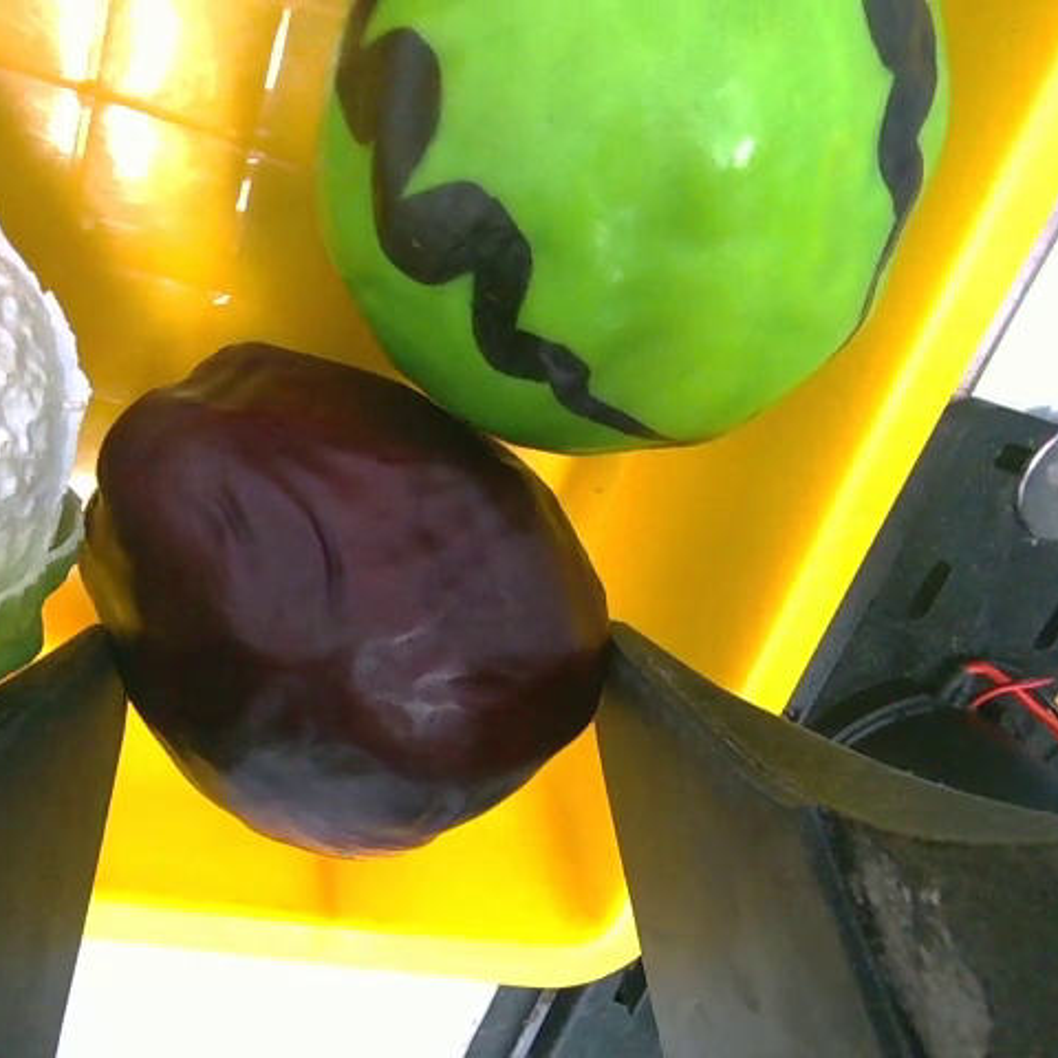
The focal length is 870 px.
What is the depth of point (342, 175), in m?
0.100
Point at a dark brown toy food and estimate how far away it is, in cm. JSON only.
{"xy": [353, 605], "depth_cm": 10.3}
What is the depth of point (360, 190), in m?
0.097
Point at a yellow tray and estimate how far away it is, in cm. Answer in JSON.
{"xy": [137, 133], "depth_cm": 14.7}
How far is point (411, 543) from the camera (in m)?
0.106
